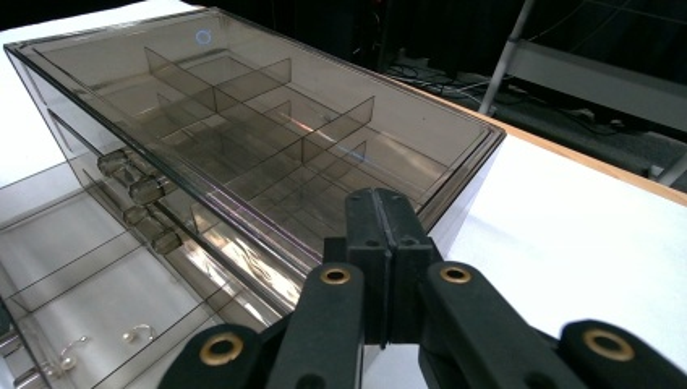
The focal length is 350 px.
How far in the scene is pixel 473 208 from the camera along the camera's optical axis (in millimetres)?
284

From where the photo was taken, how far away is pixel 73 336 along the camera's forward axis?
183 mm

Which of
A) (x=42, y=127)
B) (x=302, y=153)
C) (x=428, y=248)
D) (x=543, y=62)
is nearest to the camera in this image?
(x=428, y=248)

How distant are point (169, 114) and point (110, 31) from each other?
0.198ft

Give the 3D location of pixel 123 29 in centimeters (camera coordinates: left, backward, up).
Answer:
(13.8, -22.0, 10.3)

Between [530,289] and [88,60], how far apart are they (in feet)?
1.022

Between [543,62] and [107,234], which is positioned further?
[543,62]

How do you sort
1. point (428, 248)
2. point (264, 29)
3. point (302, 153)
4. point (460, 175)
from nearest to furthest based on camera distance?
point (428, 248), point (460, 175), point (302, 153), point (264, 29)

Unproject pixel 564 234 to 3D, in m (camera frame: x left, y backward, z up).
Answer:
(-0.173, -0.273, -0.031)

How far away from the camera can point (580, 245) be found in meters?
0.266

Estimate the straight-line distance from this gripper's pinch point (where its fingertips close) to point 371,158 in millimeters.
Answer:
120

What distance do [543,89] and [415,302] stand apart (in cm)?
213.4

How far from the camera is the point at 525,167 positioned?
1.086 ft

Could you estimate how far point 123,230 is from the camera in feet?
0.765

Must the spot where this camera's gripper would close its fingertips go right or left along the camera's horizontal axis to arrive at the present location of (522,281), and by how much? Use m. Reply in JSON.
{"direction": "right", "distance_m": 0.112}

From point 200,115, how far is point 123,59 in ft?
0.217

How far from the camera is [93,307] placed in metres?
0.195

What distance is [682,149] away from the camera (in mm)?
1698

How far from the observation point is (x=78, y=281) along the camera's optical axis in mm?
205

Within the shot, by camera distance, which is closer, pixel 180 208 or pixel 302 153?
pixel 180 208

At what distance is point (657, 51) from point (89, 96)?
6.439ft

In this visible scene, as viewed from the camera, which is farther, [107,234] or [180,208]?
[107,234]

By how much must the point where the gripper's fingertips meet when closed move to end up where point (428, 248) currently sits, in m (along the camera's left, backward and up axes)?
(-0.010, 0.037, -0.005)

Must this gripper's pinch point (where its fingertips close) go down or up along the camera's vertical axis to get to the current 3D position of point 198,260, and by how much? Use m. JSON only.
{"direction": "down", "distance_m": 0.025}

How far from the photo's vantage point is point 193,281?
204mm

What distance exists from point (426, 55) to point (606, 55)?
2.742 ft

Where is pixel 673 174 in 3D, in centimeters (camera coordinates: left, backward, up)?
(-127.9, -135.6, 7.7)
